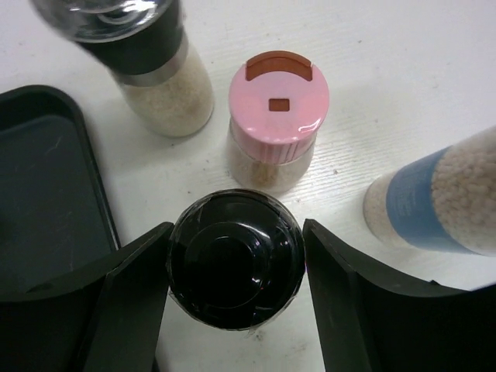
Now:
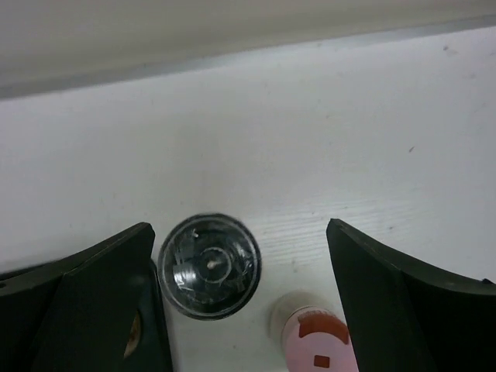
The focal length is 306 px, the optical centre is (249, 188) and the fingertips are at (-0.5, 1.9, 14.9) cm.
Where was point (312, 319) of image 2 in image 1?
[263, 58]
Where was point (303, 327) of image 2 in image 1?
[251, 68]
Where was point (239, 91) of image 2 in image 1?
out of view
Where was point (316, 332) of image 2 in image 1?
[270, 72]
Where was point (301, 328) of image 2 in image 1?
[249, 70]
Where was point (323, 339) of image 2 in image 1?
[280, 78]
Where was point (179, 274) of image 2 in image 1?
out of view
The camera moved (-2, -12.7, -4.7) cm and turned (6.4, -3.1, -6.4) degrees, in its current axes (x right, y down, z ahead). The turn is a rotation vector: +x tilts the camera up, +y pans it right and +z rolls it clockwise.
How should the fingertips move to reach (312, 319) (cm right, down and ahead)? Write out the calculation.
Same point in image 1: (263, 58)
Lens distortion: small
Without the rotation = (263, 58) rotated by (-6.4, 3.1, 6.4) degrees = (291, 99)
Disparity in y = 99 - 319 = -220 px
Pixels from centre = 99 - 188 = -89 px
Depth = (focal length * move down - pixels from centre * move ahead) / disparity = (306 * (-12.7) - (-89) * (-4.7)) / (-220) = (-3886.2 - 418.3) / (-220) = -4304.5 / (-220) = 19.6 cm
Right of the camera = (x - centre x) * depth / focal length = (312 - 249) * 19.6 / 306 = 4.0 cm
Down from the camera = (y - centre y) * depth / focal length = (319 - 188) * 19.6 / 306 = 8.4 cm
Offset = (right, down, depth) - fingertips = (4.0, 8.4, 19.6) - (-0.5, 1.9, 14.9) = (4.5, 6.5, 4.7) cm
Is that point where the fingertips would close? no
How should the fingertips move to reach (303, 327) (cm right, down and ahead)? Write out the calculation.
Same point in image 1: (251, 68)
Lens distortion: small
Without the rotation = (251, 68) rotated by (-6.4, 3.1, 6.4) degrees = (278, 107)
Disparity in y = 107 - 327 = -220 px
Pixels from centre = 107 - 188 = -81 px
Depth = (focal length * move down - pixels from centre * move ahead) / disparity = (306 * (-12.7) - (-81) * (-4.7)) / (-220) = (-3886.2 - 380.7) / (-220) = -4266.9 / (-220) = 19.4 cm
Right of the camera = (x - centre x) * depth / focal length = (303 - 249) * 19.4 / 306 = 3.4 cm
Down from the camera = (y - centre y) * depth / focal length = (327 - 188) * 19.4 / 306 = 8.8 cm
Offset = (right, down, depth) - fingertips = (3.4, 8.8, 19.4) - (-0.5, 1.9, 14.9) = (3.9, 6.9, 4.5) cm
Is that point where the fingertips would close? no
